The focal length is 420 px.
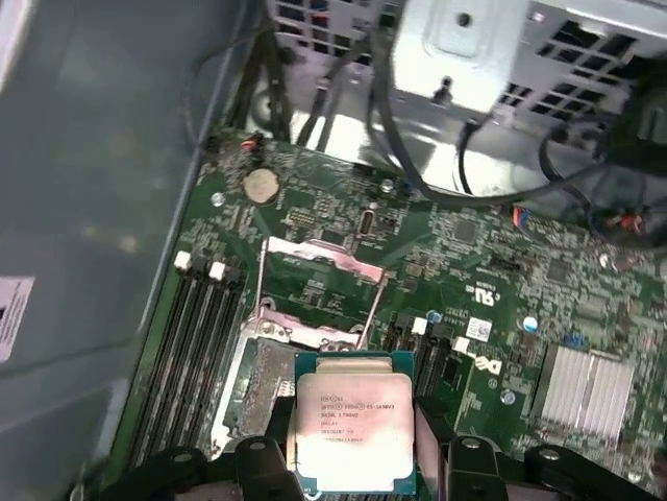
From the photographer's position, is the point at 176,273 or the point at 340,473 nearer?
the point at 340,473

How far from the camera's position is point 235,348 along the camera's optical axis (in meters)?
0.24

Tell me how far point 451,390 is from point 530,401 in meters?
0.05

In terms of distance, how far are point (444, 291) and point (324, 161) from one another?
105 mm

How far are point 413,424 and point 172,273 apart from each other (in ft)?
0.54

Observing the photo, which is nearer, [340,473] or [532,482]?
[532,482]

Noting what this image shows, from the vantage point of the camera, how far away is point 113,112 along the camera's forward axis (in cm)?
15.7

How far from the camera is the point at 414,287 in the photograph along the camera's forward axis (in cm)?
24.2

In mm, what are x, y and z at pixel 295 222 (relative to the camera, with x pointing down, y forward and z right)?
(-19, 246, -21)

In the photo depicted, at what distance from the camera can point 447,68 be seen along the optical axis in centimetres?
16.6

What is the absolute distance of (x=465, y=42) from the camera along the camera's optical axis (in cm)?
16.7

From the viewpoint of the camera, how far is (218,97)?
247 millimetres

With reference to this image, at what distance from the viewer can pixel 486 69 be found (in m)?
0.17

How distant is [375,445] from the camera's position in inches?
5.97

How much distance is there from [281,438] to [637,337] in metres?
0.23

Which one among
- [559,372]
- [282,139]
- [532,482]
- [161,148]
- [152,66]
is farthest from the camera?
[282,139]

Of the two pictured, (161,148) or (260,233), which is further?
(260,233)

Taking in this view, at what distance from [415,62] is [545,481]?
0.494 feet

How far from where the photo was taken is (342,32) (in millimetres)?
231

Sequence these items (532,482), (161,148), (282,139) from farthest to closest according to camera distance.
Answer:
1. (282,139)
2. (161,148)
3. (532,482)

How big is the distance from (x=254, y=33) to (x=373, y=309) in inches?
6.81

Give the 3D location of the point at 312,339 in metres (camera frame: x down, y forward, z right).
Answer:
(0.047, 0.233, -0.011)

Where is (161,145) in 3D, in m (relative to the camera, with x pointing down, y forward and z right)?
(-0.054, 0.202, -0.083)
